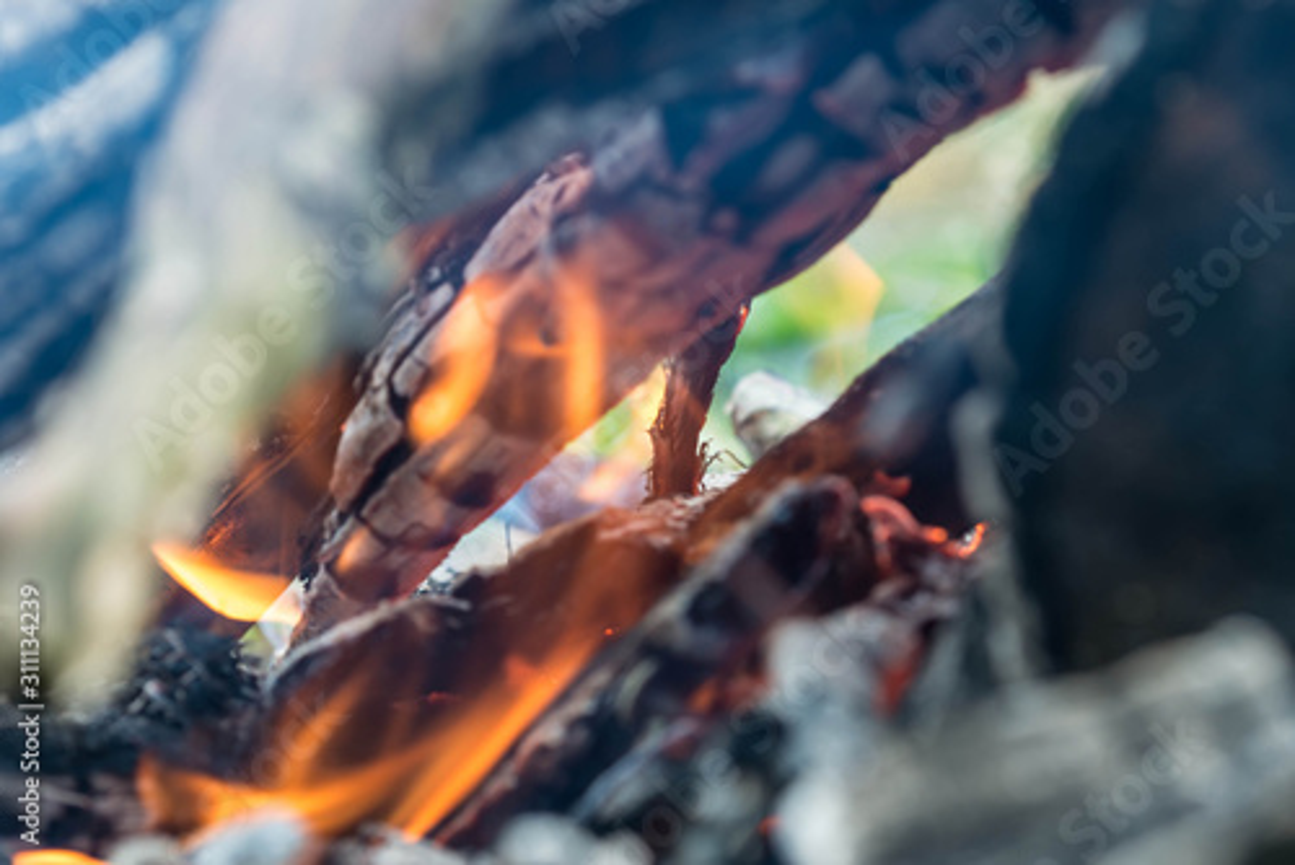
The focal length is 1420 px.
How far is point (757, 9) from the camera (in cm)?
36.0
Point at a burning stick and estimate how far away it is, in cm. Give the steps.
Position in the image: (669, 656)
Endpoints: (446, 842), (850, 490)
Span in pixels = sqrt((850 - 446)^2 + (842 - 490)^2) = 536 px
Real span ≈ 13.0 cm
Depth = focal length * real span / span in pixels = 1420 * 13.0 / 536 = 34.4 cm
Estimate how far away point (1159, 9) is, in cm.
32.0
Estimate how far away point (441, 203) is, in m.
0.397
